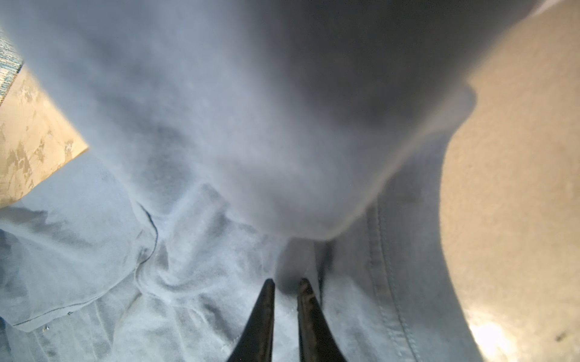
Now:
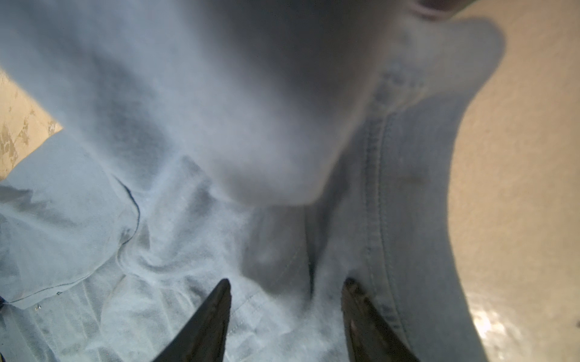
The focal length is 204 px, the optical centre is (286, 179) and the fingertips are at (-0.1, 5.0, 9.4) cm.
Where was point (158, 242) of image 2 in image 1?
[177, 262]
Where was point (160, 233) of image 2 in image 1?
[179, 254]
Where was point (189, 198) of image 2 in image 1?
[209, 222]
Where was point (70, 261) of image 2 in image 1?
[83, 281]
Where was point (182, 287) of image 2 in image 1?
[196, 305]
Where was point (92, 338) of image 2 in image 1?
[102, 358]
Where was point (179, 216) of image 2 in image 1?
[199, 238]
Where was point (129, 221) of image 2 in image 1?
[147, 242]
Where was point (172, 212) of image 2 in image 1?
[192, 235]
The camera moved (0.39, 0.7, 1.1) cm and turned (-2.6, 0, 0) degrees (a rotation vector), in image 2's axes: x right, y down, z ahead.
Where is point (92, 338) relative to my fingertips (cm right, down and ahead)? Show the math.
Same point in image 1: (102, 358)
Lens distortion: small, but non-square pixels can throw off triangulation
Estimated depth ≈ 20.2 cm
Right of the camera ≈ -19.3 cm
Down from the camera ≈ 14.8 cm
Offset = (right, down, depth) - fingertips = (-19.3, 14.8, 20.2) - (-0.1, 5.0, 9.4) = (-19.2, 9.8, 10.8) cm
Between the fingers? no
